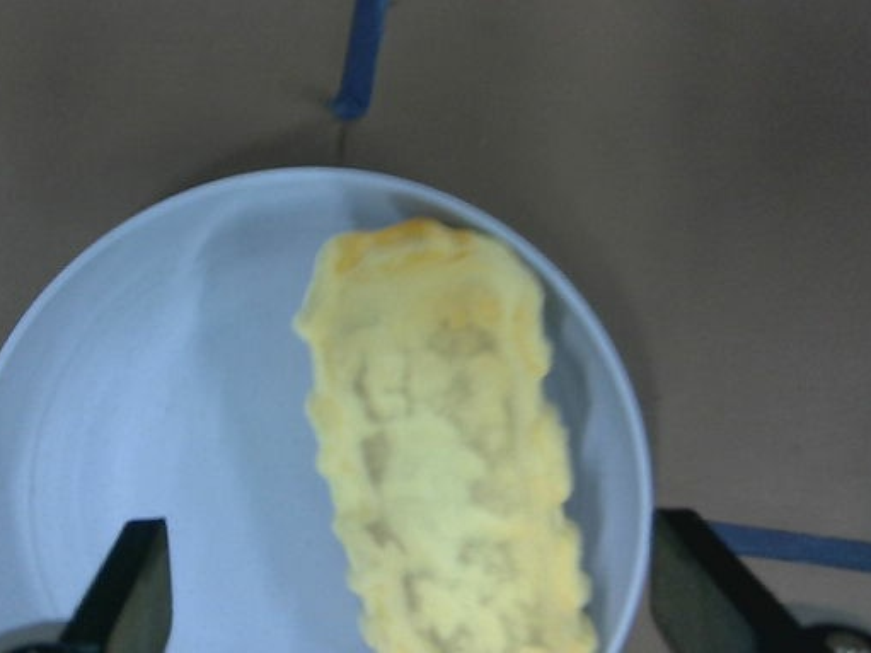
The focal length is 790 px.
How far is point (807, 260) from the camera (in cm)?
25.4
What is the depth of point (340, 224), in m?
0.234
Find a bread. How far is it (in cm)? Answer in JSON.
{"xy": [442, 461], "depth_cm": 20.5}
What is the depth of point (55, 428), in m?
0.236
